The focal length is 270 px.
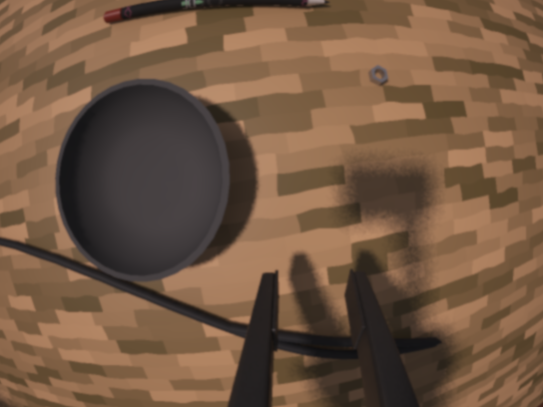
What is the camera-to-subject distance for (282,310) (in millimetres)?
144

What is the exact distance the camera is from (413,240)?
144 millimetres

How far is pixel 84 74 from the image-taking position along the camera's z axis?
0.434ft

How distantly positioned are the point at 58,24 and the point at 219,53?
0.455 feet

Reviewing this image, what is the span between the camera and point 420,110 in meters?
0.139

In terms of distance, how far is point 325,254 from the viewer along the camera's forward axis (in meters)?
0.143

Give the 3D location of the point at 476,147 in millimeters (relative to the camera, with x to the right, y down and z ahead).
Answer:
(133, -37, 141)

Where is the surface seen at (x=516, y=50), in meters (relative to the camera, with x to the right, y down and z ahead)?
(0.203, -0.130, 0.137)

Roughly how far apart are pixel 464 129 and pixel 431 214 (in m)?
0.062

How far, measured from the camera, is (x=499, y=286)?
14.8cm

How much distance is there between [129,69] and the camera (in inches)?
5.25

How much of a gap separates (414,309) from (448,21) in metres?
0.201

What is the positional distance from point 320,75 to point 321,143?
0.039 m

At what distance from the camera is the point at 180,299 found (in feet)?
0.467
